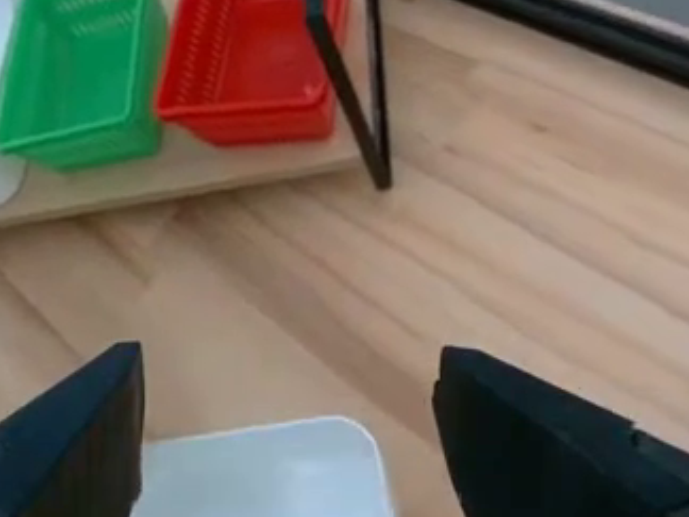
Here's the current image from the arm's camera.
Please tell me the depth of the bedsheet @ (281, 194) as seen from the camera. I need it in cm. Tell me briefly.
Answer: No bedsheet in view, so I can't say.
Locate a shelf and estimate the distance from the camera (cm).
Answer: (194, 171), 48.8 centimeters
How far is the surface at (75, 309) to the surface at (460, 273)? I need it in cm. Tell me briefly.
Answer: Looks like 28.9 centimeters.
